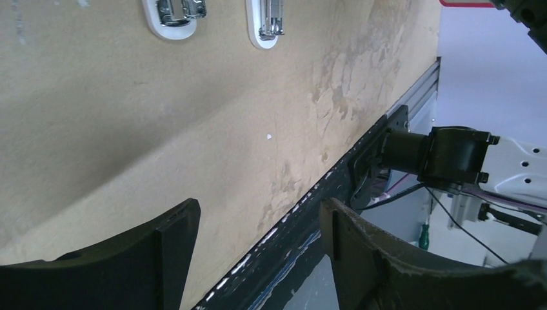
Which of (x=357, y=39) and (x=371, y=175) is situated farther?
(x=371, y=175)

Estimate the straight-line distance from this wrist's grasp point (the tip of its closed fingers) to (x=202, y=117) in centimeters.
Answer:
9.1

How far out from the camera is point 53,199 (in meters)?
0.147

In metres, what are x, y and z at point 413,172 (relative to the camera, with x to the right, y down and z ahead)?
(0.200, 0.021, 0.408)

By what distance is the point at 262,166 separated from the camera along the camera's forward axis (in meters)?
0.265

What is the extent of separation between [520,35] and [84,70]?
0.663 meters

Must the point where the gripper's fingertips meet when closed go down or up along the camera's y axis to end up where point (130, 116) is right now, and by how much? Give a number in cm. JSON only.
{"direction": "up", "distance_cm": 5.0}

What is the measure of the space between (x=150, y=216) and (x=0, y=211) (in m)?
0.076

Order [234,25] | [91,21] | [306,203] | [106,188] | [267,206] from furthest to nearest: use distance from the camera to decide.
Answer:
[306,203] > [267,206] > [234,25] > [106,188] > [91,21]

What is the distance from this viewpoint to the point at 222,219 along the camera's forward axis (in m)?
0.242

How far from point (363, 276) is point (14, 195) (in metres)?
0.164

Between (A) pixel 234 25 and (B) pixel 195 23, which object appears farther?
(A) pixel 234 25

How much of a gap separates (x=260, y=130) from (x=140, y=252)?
0.593 feet

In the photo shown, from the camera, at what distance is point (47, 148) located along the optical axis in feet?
0.459

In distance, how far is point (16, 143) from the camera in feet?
0.429

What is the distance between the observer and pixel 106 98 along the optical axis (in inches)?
6.09

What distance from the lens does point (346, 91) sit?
34.8 centimetres

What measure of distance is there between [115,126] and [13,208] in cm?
6.2

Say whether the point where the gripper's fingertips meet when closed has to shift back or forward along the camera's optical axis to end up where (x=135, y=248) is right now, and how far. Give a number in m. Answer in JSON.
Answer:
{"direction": "back", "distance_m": 0.068}

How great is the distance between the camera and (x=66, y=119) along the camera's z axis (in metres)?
0.143

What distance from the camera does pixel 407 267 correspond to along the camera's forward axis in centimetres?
6.1

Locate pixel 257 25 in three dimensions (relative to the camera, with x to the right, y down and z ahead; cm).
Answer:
(-1.6, -10.3, 21.5)

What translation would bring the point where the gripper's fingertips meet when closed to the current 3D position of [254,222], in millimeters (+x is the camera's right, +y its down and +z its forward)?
(-15, 39, 125)

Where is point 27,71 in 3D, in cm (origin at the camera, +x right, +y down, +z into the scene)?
(-11.7, -4.0, 12.8)

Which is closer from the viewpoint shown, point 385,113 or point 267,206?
point 267,206

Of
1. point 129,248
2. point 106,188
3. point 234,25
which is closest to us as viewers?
point 129,248

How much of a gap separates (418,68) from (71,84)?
1.845 feet
